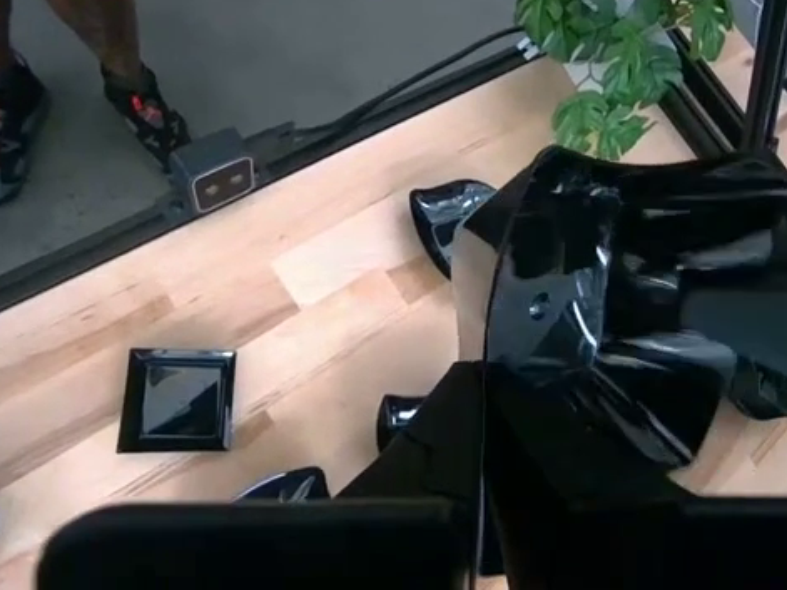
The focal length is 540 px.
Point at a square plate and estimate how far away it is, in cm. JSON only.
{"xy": [176, 398], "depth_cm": 33.4}
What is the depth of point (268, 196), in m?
0.403
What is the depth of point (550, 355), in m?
0.119
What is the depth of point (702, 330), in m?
0.141
